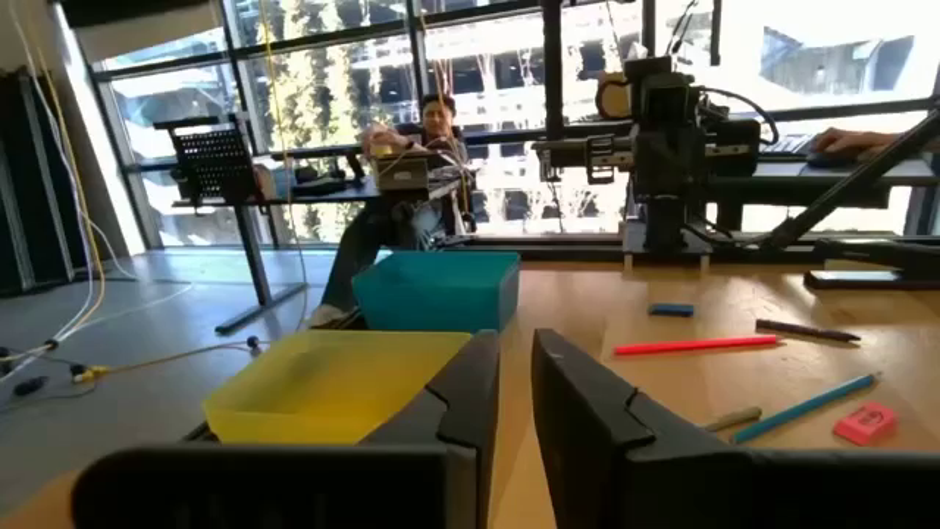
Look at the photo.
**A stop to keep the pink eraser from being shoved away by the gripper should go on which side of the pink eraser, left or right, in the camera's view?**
right

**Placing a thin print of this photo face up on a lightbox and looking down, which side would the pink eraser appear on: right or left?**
right

